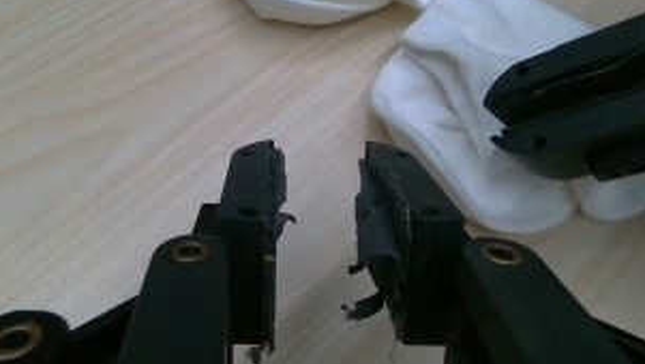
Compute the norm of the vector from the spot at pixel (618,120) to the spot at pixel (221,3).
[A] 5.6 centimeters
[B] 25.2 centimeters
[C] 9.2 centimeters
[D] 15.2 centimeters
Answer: D
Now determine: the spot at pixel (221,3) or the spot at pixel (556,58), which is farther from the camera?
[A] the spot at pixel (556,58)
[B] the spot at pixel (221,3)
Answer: B
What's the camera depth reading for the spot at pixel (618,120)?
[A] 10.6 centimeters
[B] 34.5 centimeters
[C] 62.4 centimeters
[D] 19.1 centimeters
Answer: A
